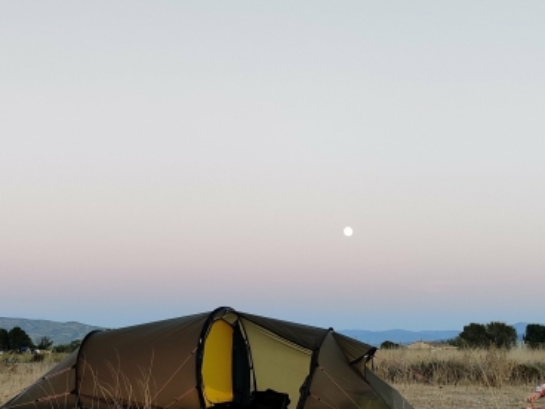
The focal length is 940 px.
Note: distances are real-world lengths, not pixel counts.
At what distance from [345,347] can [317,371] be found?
88 centimetres

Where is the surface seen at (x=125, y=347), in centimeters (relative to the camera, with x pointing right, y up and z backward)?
(-213, -207, -1341)

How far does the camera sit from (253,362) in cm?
1482

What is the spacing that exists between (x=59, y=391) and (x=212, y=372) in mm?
2563

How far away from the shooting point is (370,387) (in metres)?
13.2

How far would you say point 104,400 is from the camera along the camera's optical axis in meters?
13.0

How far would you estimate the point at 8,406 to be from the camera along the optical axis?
13.2 m

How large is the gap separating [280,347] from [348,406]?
1.91 meters

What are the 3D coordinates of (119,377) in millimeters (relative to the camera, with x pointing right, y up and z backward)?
(-2165, -2447, -13093)

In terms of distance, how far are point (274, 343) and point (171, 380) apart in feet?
7.21

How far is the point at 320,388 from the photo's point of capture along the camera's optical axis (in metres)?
13.1

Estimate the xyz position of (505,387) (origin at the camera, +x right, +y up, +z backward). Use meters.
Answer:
(5.24, -4.16, -21.64)

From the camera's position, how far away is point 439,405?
16.9m

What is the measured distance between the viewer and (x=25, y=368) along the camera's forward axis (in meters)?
26.0

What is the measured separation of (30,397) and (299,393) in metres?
3.86

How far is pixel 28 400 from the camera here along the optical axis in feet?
43.2

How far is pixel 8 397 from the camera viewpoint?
15944 millimetres

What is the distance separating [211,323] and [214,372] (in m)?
1.75
